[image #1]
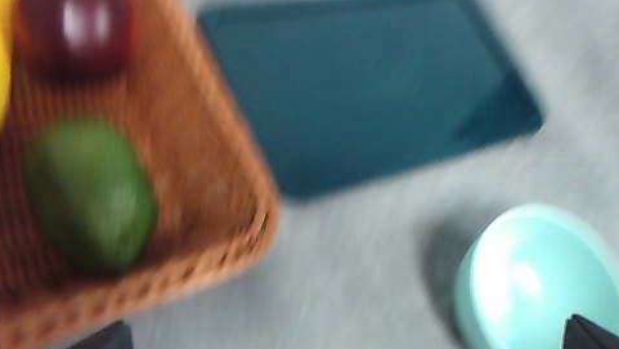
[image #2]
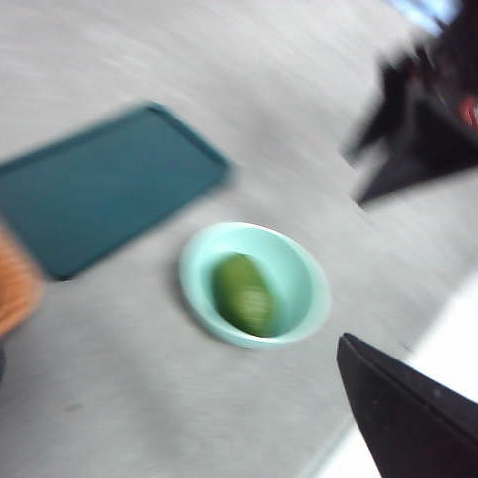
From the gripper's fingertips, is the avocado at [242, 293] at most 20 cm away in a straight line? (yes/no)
no
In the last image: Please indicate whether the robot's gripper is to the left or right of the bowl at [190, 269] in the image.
left
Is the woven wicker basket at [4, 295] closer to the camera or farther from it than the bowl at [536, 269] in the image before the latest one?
closer
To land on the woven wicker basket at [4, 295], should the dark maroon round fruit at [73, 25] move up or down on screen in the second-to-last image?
down
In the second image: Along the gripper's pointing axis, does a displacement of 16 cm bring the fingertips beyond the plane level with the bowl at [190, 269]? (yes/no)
no
